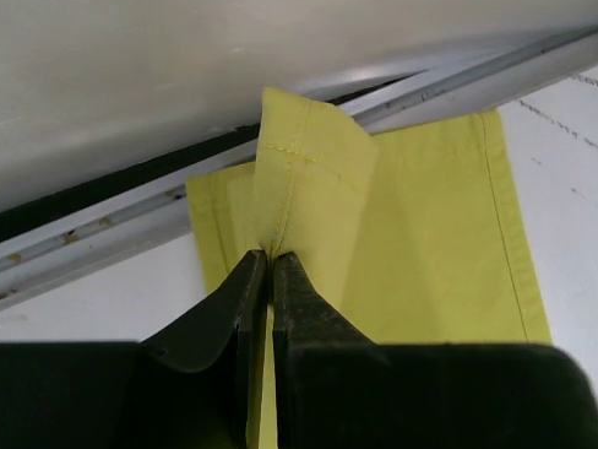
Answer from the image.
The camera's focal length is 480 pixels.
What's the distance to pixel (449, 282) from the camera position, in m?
0.271
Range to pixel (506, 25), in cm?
26.2
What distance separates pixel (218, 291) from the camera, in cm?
10.8
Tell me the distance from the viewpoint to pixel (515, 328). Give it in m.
0.270
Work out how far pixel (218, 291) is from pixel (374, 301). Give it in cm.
17.7
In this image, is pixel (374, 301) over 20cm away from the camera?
Yes.
